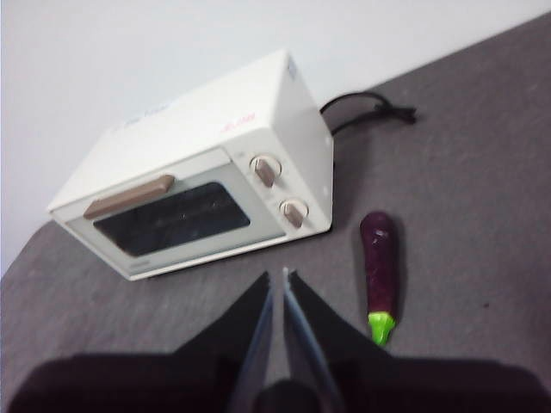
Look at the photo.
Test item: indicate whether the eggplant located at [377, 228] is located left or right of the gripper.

right

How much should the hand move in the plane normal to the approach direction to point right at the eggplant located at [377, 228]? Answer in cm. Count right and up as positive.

11.3, -11.9

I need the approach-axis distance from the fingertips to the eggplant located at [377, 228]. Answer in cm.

30.1

